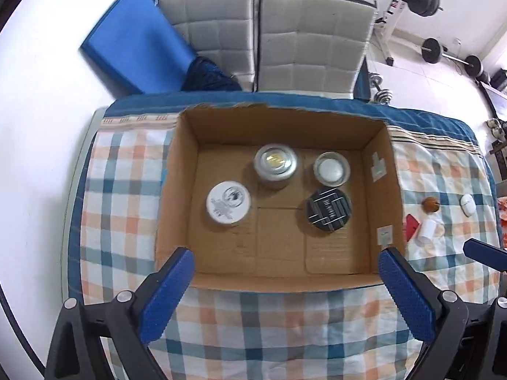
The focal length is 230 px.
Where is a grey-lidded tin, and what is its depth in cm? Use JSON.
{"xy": [332, 169], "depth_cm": 38.8}
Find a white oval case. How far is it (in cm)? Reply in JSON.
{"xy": [467, 204], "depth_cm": 42.0}
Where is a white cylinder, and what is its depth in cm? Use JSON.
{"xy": [427, 231], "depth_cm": 38.1}
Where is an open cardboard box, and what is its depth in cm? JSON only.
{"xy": [174, 191], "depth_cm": 30.2}
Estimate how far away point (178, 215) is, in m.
0.315
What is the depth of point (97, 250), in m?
0.315
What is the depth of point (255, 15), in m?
0.645
